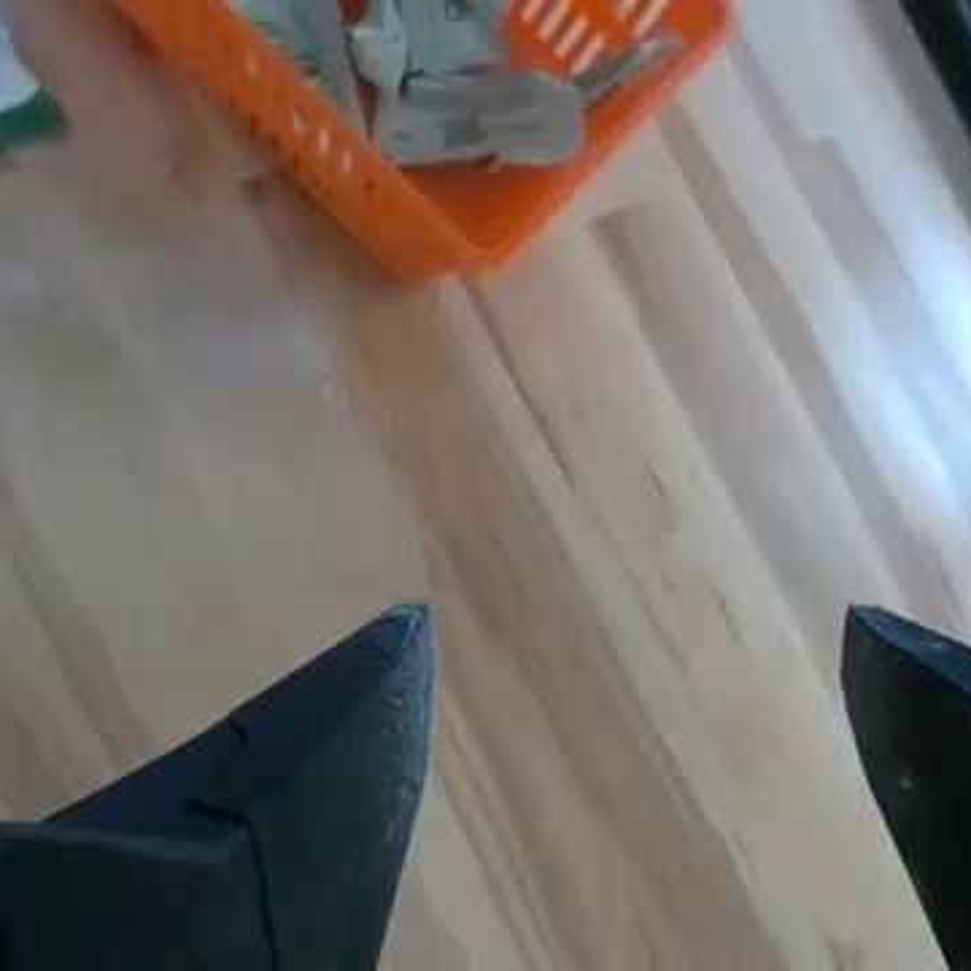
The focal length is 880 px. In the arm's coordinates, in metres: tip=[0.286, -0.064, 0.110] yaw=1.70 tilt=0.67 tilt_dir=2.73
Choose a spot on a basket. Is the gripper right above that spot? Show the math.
Basket: pixel (473, 206)
Going straight down, the gripper lands at: (418, 654)
Error right in the image ≈ 0.010 m
Error up in the image ≈ 0.123 m
Image right, in the arm's axes = (cos(yaw), sin(yaw)) = (cos(1.70), sin(1.70)) = (-0.129, 0.992)
Image up, in the arm's axes = (-sin(yaw), cos(yaw)) = (-0.992, -0.129)
Move = error right × image right + error up × image up = 0.010 × (-0.129, 0.992) + 0.123 × (-0.992, -0.129) = (-0.123, -0.006) m
Target = tip + move = (0.286, -0.064) + (-0.123, -0.006) = (0.163, -0.070) m
Distance to move = √((-0.123)² + (-0.006)²) = 0.123 m
Lined up (within 0.02 m)? 0.123 ≥ 0.02, so no
